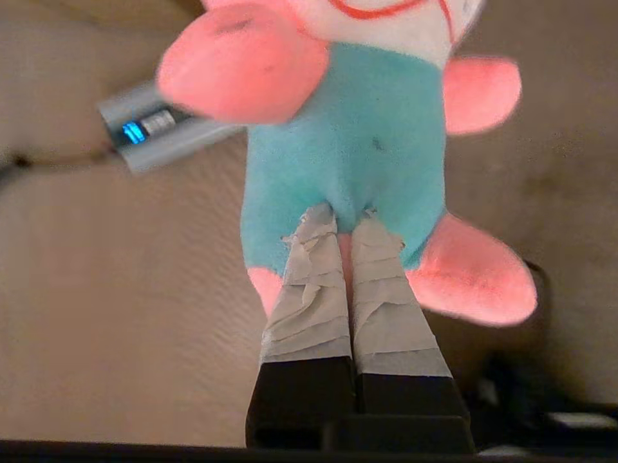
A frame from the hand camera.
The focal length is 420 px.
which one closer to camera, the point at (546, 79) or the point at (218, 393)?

the point at (546, 79)

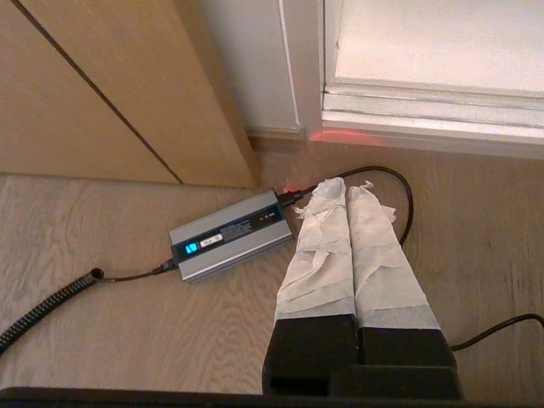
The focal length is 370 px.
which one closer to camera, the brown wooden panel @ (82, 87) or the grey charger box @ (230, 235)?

the brown wooden panel

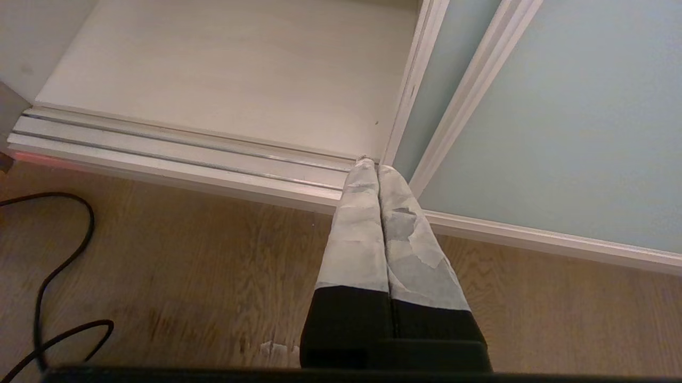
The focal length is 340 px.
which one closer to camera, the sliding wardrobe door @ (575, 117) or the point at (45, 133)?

the sliding wardrobe door @ (575, 117)

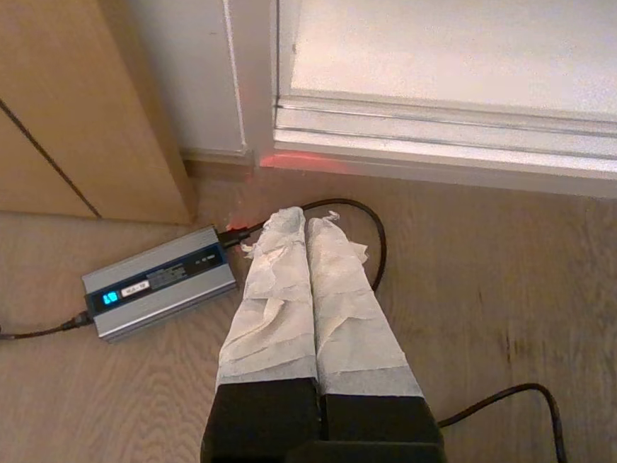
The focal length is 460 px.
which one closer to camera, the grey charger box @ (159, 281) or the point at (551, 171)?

the grey charger box @ (159, 281)

